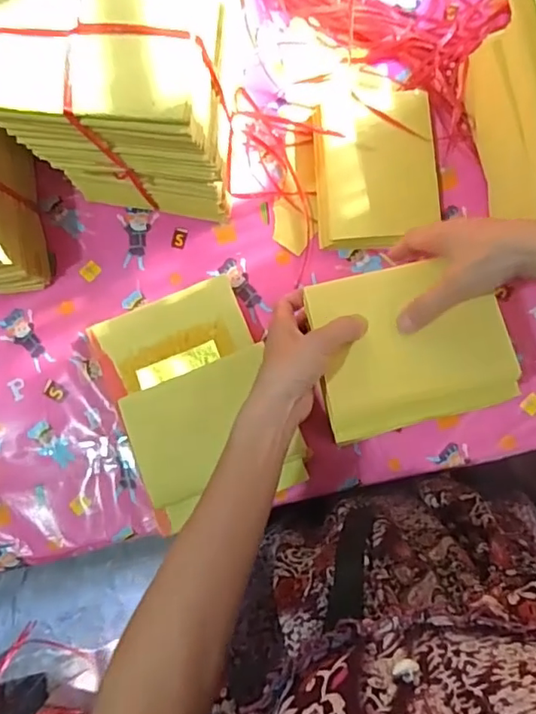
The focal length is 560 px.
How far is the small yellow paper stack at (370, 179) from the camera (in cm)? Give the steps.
Opposite edges: (376, 90), (375, 248)
True size ≈ 17.0 cm
Apparent size = √((376 − 375)² + (248 − 90)²) = 158 px
Depth = focal length × true size ÷ apparent size = 560 × 17.0 ÷ 158 = 60.3 cm
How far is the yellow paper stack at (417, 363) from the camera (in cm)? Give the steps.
Opposite edges: (323, 398), (515, 349)
True size ≈ 16.7 cm
Apparent size = √((515 − 323)² + (398 − 349)²) = 198 px
Depth = focal length × true size ÷ apparent size = 560 × 16.7 ÷ 198 = 47.2 cm
